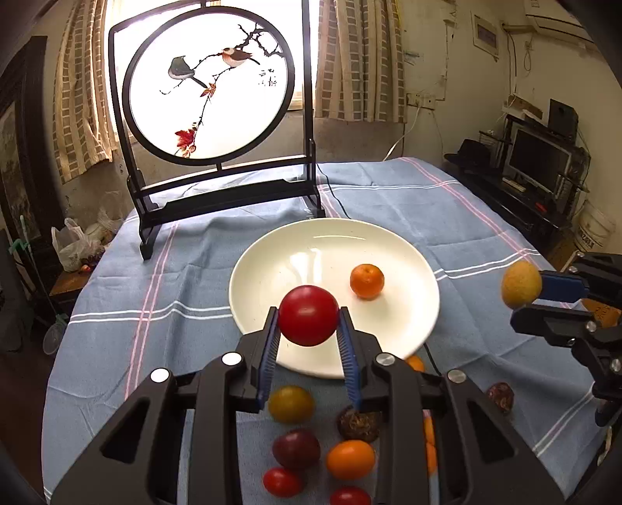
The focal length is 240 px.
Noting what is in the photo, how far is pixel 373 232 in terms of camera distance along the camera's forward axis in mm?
358

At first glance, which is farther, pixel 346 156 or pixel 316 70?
pixel 346 156

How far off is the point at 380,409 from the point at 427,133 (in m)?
1.391

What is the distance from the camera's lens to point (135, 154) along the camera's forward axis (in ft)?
2.838

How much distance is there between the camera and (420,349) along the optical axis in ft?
0.749

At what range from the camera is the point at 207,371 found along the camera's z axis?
2.70 inches

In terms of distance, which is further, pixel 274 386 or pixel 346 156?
pixel 346 156

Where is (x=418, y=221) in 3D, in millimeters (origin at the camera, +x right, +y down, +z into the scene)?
(218, -68, 435)

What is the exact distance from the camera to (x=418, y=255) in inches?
12.02

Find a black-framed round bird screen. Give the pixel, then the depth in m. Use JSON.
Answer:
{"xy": [210, 89], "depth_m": 0.298}

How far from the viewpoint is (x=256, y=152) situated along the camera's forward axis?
1030mm

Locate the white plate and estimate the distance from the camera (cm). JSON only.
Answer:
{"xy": [271, 267], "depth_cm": 32.9}

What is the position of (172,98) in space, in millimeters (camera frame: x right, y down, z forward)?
(-220, -257, 281)

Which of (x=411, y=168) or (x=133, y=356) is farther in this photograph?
(x=411, y=168)

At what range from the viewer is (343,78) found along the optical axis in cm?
73.8

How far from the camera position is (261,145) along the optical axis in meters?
1.016

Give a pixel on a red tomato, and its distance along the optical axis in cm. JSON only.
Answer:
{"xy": [308, 316], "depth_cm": 10.4}

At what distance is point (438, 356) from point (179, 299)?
323mm

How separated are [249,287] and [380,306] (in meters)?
0.164

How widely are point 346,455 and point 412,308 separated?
188mm
